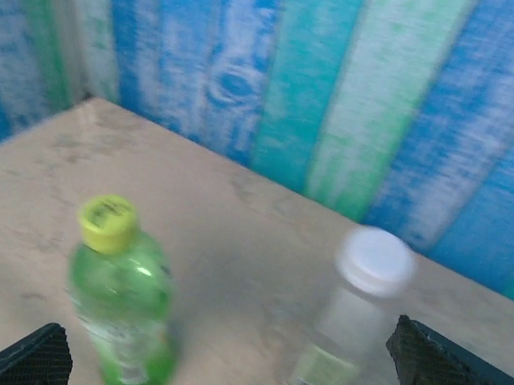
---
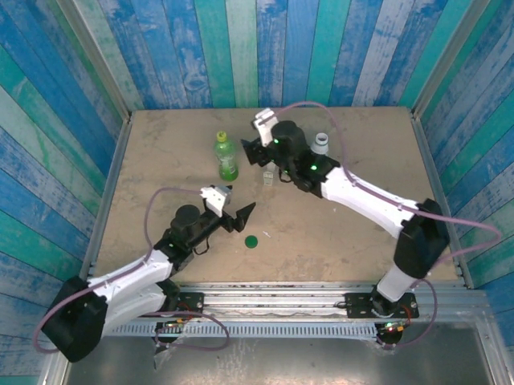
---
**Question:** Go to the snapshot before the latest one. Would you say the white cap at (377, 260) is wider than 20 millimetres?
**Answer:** Yes

